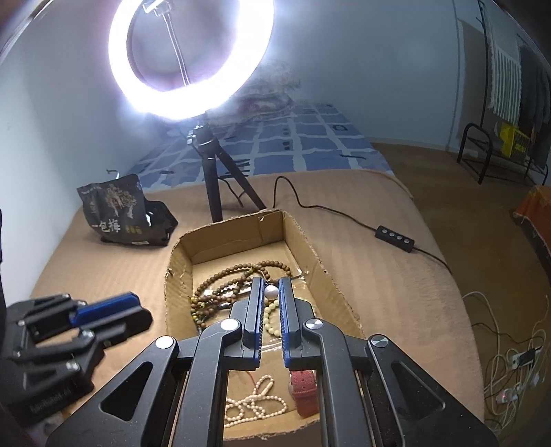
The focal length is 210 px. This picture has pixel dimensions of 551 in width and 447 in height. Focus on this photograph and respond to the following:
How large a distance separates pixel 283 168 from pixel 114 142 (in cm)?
74.5

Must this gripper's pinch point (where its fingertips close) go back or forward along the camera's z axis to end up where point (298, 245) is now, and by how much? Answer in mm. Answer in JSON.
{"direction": "forward", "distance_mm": 152}

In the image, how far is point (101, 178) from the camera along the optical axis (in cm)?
62.4

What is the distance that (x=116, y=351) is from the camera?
0.208 meters

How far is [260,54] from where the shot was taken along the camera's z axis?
0.167 meters

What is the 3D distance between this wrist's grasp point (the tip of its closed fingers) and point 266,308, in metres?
0.133

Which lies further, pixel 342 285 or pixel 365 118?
pixel 365 118

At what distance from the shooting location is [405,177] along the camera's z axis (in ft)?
3.429

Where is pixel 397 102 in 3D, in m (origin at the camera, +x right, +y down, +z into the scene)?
(0.944, -0.948, 1.173)

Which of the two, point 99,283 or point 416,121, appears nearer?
point 99,283

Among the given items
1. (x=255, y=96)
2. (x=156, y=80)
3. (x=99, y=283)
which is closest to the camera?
(x=156, y=80)

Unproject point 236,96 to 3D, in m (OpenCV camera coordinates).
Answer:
(-0.167, -0.631, 0.861)

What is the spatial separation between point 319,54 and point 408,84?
704mm

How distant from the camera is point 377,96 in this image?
117.4 centimetres

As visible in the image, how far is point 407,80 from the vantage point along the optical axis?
1026 millimetres

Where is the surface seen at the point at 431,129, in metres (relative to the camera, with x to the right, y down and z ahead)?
(1.330, -0.823, 1.245)

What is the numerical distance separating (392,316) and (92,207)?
58.0 cm

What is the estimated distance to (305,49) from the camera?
1.008 meters

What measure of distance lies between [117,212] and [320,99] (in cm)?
142.1

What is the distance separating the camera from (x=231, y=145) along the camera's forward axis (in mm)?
739

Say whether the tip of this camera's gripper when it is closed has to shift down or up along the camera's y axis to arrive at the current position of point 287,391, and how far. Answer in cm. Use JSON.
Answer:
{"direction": "down", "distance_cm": 13.2}

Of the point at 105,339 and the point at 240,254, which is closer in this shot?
the point at 105,339

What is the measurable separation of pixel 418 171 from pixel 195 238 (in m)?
1.376

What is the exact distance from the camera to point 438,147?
133.0 centimetres

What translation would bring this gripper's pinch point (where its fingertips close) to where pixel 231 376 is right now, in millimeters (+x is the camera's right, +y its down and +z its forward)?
(-44, 125, 58)

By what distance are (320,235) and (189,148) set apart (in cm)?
68.6

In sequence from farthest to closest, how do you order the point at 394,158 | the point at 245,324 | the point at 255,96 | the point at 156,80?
the point at 394,158, the point at 255,96, the point at 156,80, the point at 245,324
